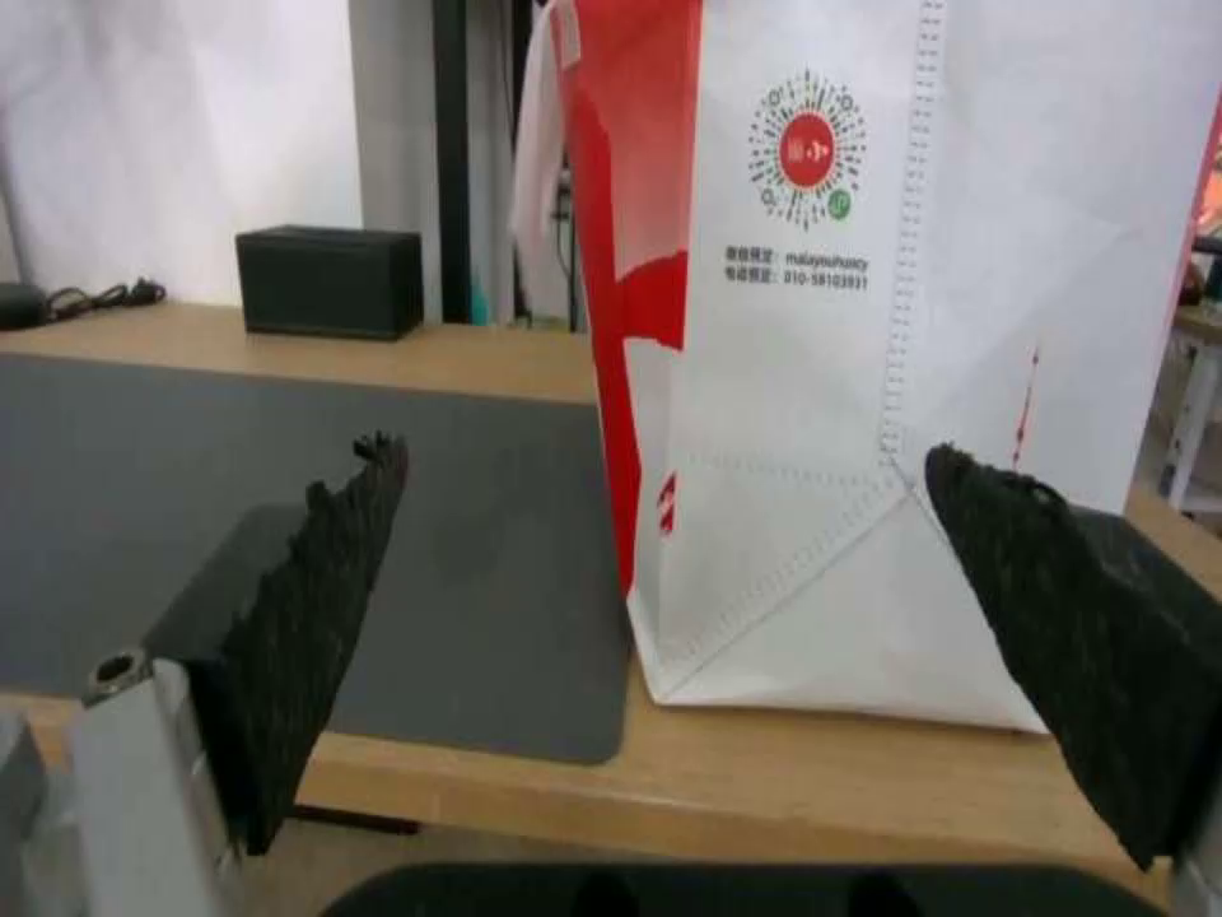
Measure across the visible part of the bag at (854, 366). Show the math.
True size ≈ 23.9 cm
Opposite edges: (597, 366), (1160, 366)
Apparent size = 1160 - 597 = 563 px
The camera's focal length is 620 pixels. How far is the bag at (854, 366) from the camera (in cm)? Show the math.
Distance = focal length × true size / apparent size = 620 × 23.9 / 563 = 26.3 cm
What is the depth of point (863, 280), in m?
0.248
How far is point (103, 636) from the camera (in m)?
0.340
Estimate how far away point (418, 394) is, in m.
0.653
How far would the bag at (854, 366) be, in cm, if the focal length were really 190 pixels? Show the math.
Distance = focal length × true size / apparent size = 190 × 23.9 / 563 = 8.1 cm
